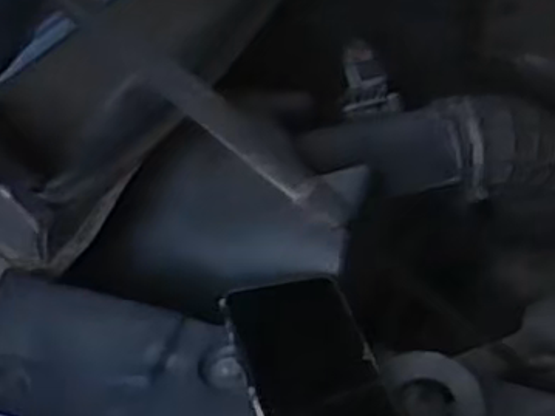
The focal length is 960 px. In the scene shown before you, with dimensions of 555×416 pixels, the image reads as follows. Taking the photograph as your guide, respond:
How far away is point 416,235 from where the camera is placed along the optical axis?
0.737m

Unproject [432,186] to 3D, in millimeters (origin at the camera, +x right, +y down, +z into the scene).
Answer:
(118, -17, 727)

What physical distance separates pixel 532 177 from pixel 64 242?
1.198 feet

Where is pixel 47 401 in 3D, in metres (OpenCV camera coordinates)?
(-0.131, 0.111, 0.557)

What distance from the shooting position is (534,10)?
1.061m

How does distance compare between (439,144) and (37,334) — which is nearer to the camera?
(37,334)

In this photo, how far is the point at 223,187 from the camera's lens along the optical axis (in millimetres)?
692

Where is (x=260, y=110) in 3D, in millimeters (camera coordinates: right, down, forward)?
(-13, -76, 758)

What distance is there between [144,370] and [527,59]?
60.3cm

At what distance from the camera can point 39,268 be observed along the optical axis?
621mm

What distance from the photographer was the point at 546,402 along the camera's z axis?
21.82 inches

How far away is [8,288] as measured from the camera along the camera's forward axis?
61.2 centimetres

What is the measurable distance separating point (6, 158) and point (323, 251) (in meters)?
0.205

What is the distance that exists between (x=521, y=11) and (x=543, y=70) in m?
0.104

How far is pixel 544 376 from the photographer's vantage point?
23.25 inches

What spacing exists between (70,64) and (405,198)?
266 mm

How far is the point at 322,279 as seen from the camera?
0.604m

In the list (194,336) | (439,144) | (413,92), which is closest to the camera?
(194,336)

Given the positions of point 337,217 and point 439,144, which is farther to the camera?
point 439,144

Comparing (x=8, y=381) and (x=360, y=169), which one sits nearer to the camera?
(x=8, y=381)

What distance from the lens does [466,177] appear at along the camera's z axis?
0.731 m

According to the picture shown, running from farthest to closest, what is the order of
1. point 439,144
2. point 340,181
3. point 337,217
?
point 439,144 > point 340,181 > point 337,217

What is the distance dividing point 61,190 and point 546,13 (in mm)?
672
